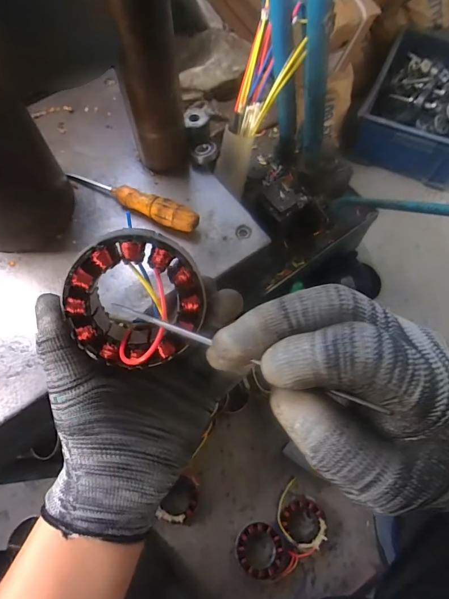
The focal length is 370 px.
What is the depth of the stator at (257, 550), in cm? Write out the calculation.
Opposite edges: (262, 521), (262, 580)
True size ≈ 10.7 cm
Size in pixels = 580 - 521 = 59 px
Distance from the camera = focal length * true size / size in pixels = 370 * 10.7 / 59 = 67.1 cm
